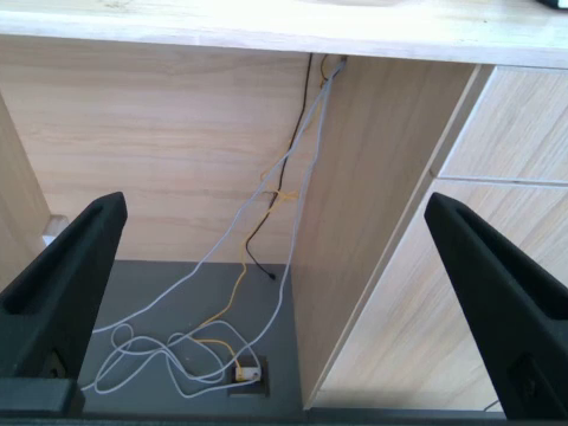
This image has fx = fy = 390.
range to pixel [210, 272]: 50.4 inches
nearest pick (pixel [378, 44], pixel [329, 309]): pixel [378, 44]
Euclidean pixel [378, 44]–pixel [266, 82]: 23.7 inches
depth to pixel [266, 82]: 34.8 inches
